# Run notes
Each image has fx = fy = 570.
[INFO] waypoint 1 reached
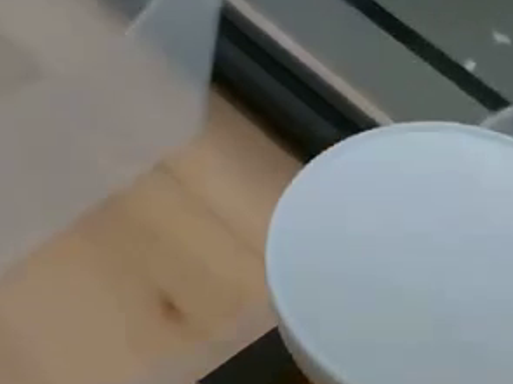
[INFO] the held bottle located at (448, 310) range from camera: 62 millimetres
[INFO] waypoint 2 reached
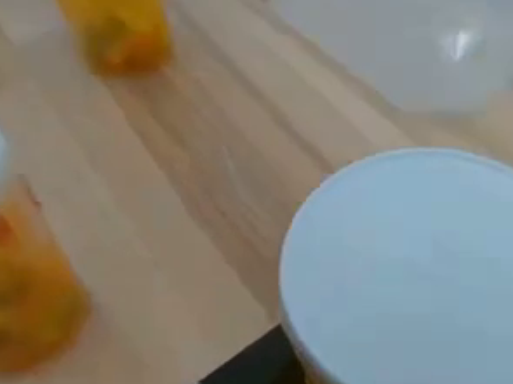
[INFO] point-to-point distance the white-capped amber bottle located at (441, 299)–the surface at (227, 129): 170 millimetres
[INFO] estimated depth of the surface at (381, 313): 72 millimetres
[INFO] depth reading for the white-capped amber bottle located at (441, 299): 72 millimetres
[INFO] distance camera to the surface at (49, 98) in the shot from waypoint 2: 257 millimetres
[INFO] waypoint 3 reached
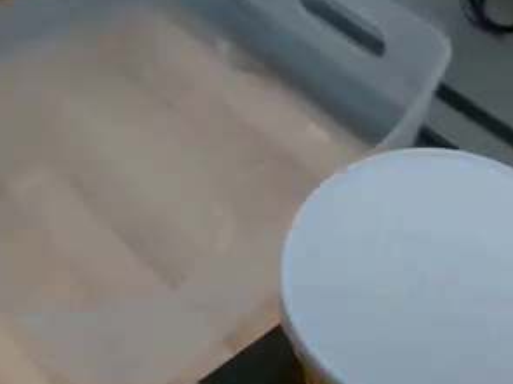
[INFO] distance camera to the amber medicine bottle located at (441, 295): 73 millimetres
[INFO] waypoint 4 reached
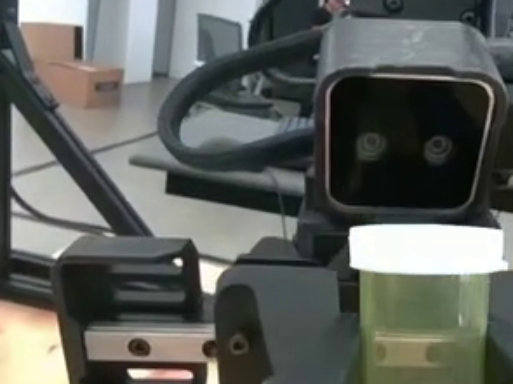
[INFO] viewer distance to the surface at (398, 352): 82 millimetres
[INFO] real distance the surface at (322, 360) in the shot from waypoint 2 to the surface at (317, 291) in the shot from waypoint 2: 10 millimetres
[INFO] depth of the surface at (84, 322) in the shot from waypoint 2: 182 millimetres
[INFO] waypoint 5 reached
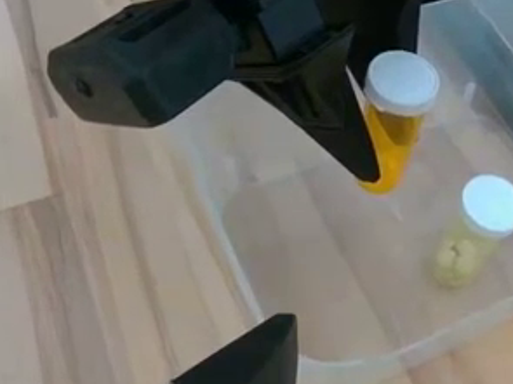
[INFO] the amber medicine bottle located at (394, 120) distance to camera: 209 millimetres
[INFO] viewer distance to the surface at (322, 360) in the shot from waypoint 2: 70 millimetres
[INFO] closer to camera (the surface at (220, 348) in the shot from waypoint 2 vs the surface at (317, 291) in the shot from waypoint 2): The surface at (317, 291) in the shot from waypoint 2
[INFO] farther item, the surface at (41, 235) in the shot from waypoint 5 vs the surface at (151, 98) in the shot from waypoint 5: The surface at (41, 235) in the shot from waypoint 5
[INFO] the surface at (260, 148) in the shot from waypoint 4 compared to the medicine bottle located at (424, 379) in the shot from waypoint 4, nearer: The medicine bottle located at (424, 379) in the shot from waypoint 4
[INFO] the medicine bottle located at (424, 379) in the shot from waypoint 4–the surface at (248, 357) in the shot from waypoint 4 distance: 59 millimetres
